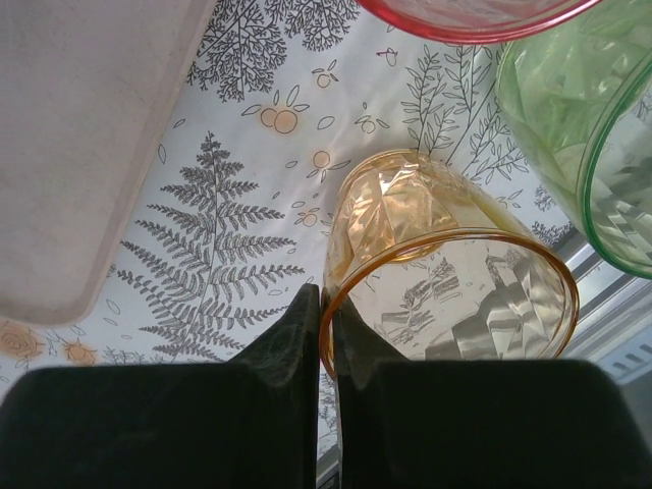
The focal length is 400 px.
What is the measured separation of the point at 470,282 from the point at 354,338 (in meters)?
0.15

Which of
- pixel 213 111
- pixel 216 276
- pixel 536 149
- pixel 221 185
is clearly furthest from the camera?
pixel 216 276

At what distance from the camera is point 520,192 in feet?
0.66

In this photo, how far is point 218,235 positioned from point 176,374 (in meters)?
0.18

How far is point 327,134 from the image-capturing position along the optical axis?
7.19 inches

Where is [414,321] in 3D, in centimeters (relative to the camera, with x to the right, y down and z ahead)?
(5.7, 4.7, 24.8)

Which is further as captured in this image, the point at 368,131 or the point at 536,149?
the point at 368,131

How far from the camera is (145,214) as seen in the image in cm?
20.4

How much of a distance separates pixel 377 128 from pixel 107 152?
12.6 centimetres

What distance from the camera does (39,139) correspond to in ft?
0.59

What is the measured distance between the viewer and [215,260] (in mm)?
222

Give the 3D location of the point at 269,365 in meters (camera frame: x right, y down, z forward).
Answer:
(-0.010, 0.023, 0.077)

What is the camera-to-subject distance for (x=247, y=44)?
0.526ft

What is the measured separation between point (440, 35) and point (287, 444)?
0.08 m

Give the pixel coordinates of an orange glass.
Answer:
(438, 265)

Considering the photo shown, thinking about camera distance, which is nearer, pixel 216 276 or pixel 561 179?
pixel 561 179

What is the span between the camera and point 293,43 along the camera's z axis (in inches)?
6.32

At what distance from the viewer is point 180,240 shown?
0.702ft
